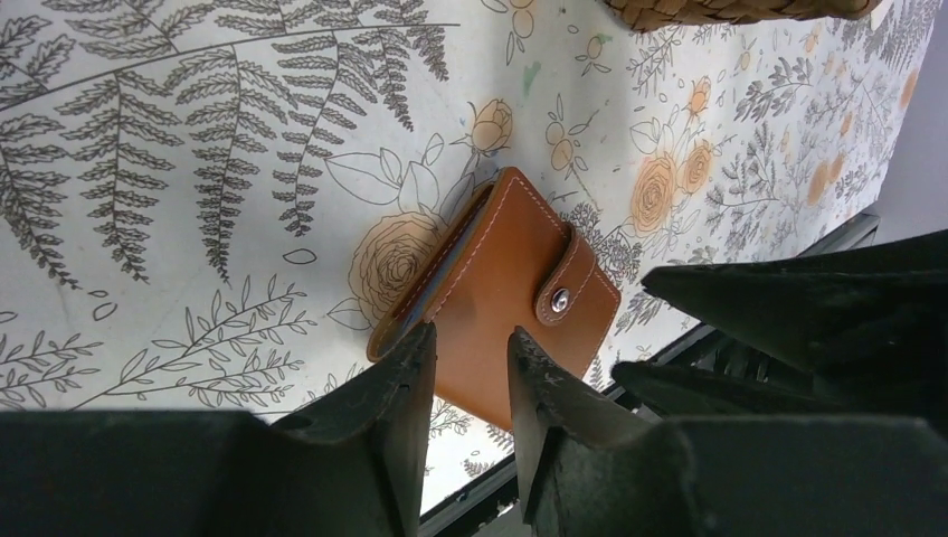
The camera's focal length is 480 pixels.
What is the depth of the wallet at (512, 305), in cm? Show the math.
Physical span ≈ 8.0 cm
Edges: (444, 398), (571, 225)
Span in the image = √((571 − 444)² + (398 − 225)²) = 215 px
Depth = focal length × physical span / span in the image = 480 × 8.0 / 215 = 17.9 cm
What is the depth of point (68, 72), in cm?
9.3
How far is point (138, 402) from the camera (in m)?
0.119
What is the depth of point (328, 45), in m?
0.122
